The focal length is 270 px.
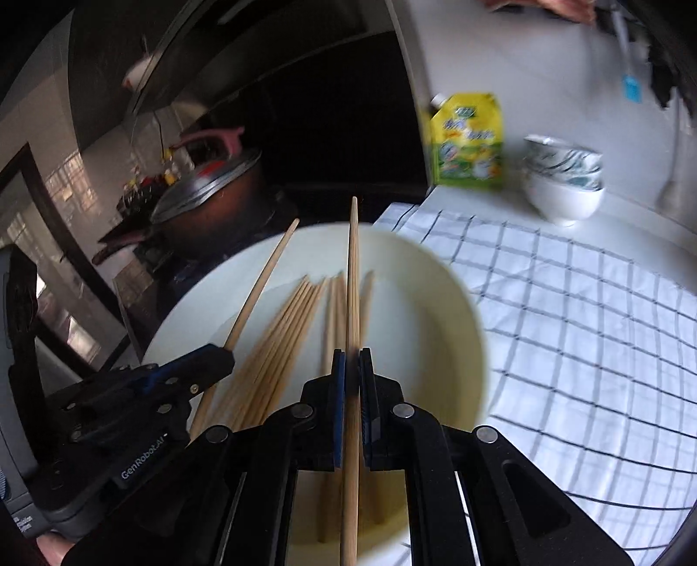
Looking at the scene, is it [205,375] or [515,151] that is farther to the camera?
[515,151]

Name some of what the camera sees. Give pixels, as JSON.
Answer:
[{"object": "white cloth", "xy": [588, 313]}]

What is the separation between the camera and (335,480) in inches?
5.85

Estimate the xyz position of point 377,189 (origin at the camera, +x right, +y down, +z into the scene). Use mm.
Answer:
(51, -205, 480)

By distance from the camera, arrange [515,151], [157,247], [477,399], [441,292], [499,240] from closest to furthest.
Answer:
[477,399]
[441,292]
[499,240]
[515,151]
[157,247]

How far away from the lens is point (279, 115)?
1.536 ft

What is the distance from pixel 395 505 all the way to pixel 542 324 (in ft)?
0.67

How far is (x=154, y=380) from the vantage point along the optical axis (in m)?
0.11

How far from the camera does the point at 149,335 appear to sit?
366 mm

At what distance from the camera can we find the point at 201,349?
14.6cm

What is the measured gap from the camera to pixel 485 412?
108 mm

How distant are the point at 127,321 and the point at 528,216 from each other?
2.567ft

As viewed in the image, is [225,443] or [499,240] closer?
[225,443]

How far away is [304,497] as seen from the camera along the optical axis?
0.471 ft

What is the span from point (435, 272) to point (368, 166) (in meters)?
0.35

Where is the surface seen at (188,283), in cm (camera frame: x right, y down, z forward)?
(-24.2, -2.1, 34.9)

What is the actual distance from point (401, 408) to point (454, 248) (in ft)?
0.89

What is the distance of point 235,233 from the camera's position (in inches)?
12.58
